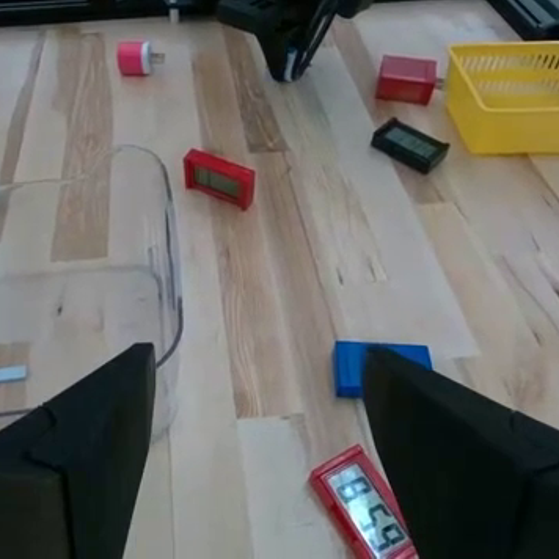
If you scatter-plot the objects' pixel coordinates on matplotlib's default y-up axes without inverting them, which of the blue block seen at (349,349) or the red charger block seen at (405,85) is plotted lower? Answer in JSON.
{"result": "the red charger block"}
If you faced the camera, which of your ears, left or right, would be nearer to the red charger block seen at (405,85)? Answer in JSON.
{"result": "left"}
